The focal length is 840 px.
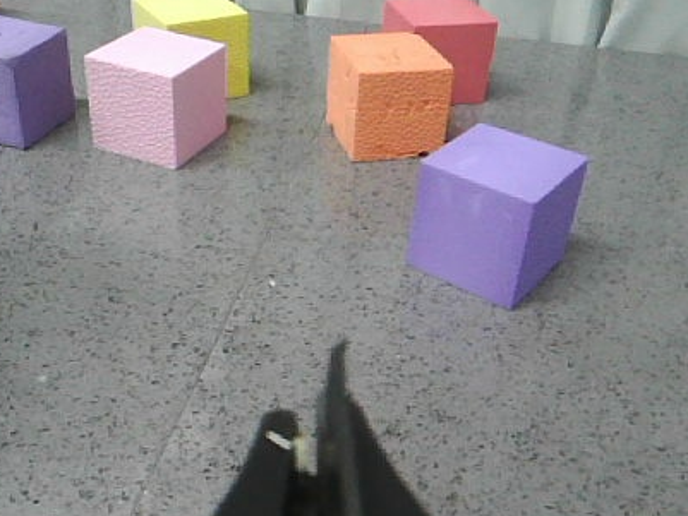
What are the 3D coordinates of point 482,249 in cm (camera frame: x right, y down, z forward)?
(6.5, -0.4, 40.3)

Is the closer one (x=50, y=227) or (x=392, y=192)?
(x=50, y=227)

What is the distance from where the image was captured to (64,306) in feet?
1.27

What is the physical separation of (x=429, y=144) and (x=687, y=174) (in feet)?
0.53

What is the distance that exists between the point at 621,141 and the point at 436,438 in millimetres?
319

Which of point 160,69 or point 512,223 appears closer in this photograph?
point 512,223

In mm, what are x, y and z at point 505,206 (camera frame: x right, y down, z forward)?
(72, -23, 385)

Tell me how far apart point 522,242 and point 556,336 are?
47 millimetres

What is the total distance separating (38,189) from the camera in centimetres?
47.2

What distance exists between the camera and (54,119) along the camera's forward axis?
531 mm

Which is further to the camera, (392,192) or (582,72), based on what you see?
(582,72)

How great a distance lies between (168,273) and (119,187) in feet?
0.30

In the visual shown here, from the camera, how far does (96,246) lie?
0.43m

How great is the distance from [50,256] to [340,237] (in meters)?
0.15

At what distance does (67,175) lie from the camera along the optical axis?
0.49 meters

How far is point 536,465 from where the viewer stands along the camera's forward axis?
33.0 cm

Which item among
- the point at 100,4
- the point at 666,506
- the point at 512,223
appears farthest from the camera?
the point at 100,4

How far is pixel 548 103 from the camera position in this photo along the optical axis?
2.038 feet

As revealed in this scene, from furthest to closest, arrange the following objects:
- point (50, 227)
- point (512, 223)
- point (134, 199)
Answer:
point (134, 199)
point (50, 227)
point (512, 223)

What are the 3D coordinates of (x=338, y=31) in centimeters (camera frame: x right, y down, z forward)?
(-0.5, -19.4, 72.3)

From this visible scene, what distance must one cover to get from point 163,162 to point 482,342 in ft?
0.74

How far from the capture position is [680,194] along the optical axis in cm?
52.0

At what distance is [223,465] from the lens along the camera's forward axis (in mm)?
317
